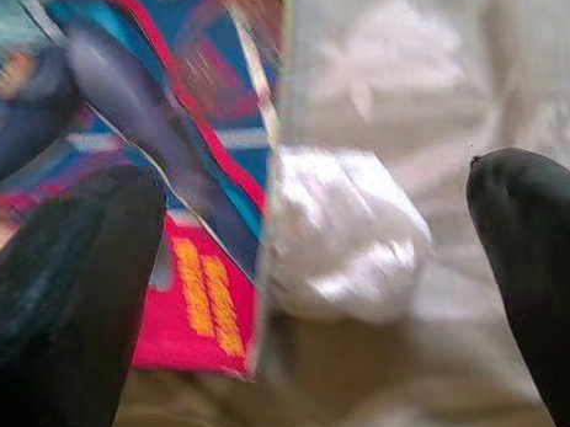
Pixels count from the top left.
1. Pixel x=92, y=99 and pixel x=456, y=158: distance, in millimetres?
Approximately 108 millimetres.
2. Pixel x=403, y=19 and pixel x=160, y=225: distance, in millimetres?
Approximately 110 millimetres.
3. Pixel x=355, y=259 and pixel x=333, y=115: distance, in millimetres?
Approximately 50 millimetres.
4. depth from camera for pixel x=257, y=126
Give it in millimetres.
Approximately 143 millimetres.
